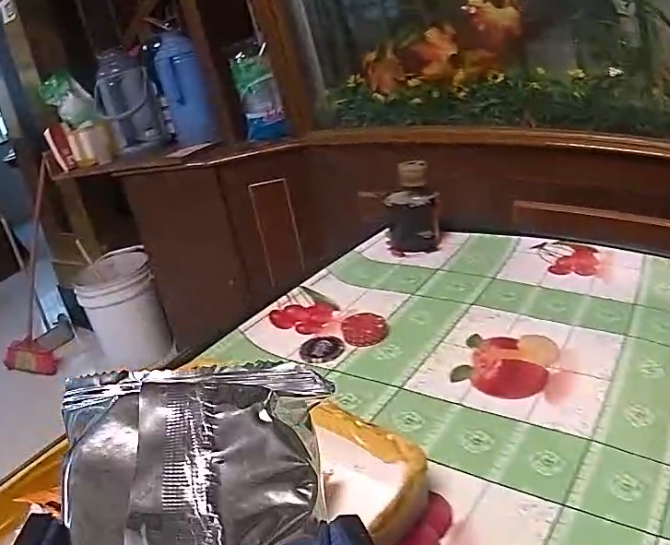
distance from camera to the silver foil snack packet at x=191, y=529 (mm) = 101
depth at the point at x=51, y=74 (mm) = 1852
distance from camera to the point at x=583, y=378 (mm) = 378
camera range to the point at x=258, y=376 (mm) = 133
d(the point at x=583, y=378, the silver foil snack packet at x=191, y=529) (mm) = 347
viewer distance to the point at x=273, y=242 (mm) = 1583
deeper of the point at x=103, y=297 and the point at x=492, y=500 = point at x=103, y=297
